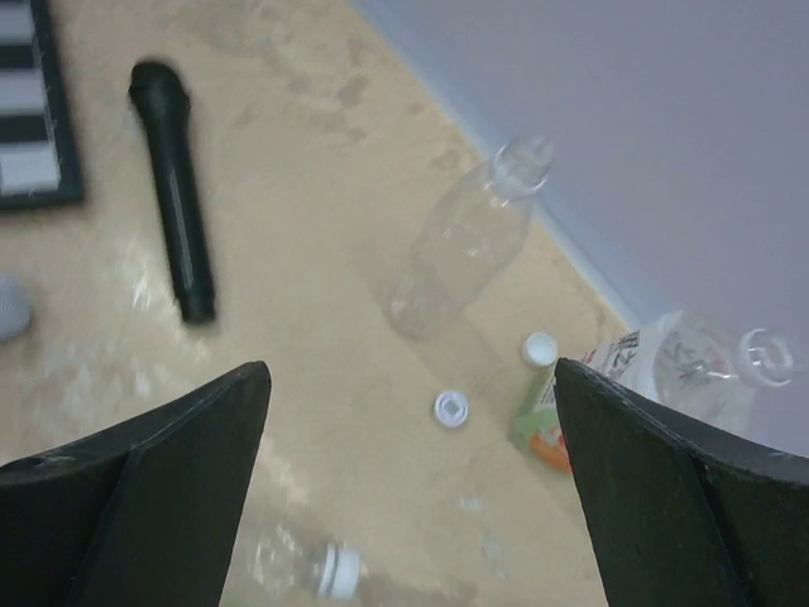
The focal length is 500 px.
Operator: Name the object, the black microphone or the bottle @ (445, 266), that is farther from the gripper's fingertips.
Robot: The black microphone.
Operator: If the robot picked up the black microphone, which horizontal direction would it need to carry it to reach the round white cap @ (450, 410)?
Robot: Right.
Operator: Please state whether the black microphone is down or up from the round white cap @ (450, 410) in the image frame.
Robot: Up.
